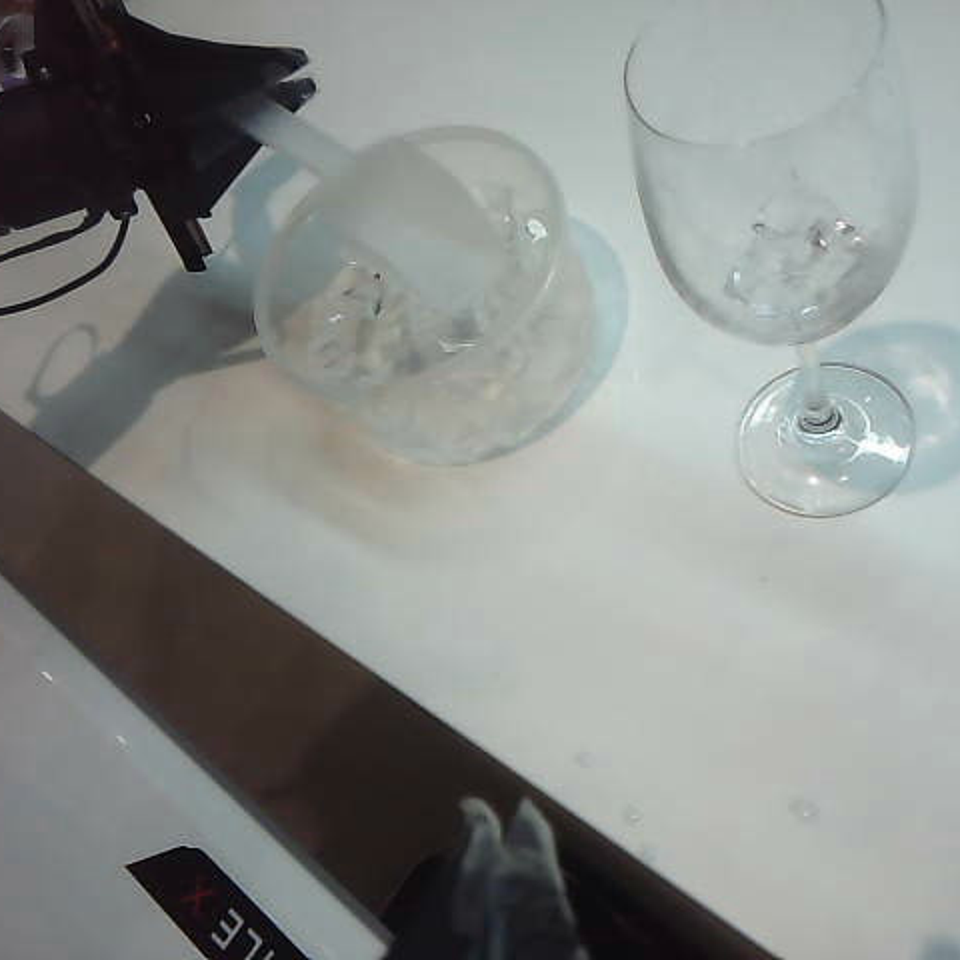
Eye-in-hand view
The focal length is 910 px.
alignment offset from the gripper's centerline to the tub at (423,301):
Left: 8.3 centimetres and down: 8.1 centimetres.
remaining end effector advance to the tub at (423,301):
37.1 centimetres.
